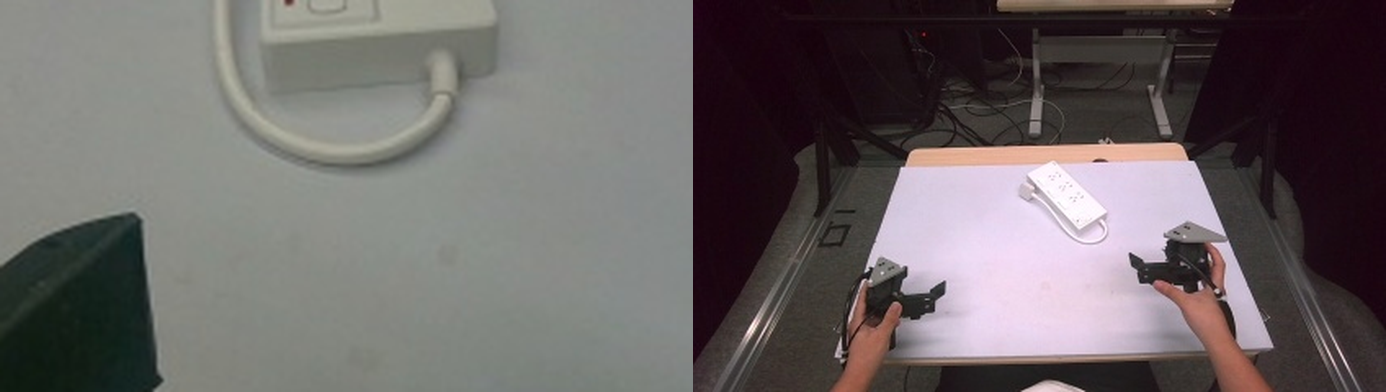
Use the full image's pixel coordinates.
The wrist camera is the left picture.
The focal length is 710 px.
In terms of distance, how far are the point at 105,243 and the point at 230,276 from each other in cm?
13.8

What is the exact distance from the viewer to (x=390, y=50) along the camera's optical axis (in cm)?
25.5

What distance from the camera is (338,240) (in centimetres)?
22.5

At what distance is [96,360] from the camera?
81mm

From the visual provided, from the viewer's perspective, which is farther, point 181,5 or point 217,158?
point 181,5

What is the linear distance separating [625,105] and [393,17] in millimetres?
91

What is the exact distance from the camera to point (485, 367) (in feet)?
0.641

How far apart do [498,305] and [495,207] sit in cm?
3.6

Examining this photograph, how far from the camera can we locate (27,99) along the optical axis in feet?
0.899

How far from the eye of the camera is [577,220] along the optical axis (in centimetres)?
22.4

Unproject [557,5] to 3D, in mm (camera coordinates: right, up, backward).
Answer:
(90, 81, -292)

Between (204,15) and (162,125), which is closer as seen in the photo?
(162,125)

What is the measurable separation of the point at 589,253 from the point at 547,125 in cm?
5.5

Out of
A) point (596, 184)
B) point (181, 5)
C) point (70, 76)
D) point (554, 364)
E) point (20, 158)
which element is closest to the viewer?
point (554, 364)

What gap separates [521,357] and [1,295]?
6.00 inches

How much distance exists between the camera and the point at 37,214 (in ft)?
0.785

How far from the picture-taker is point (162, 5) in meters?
0.306

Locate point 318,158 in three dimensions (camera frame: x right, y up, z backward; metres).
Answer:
(-0.008, 0.013, -0.241)

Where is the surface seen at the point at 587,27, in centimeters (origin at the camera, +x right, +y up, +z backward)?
(9.9, 6.9, -28.1)

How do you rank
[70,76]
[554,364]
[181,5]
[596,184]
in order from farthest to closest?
[181,5]
[70,76]
[596,184]
[554,364]

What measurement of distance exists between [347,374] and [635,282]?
0.091 meters

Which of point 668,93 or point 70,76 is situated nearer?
point 668,93

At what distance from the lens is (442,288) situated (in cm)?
21.1
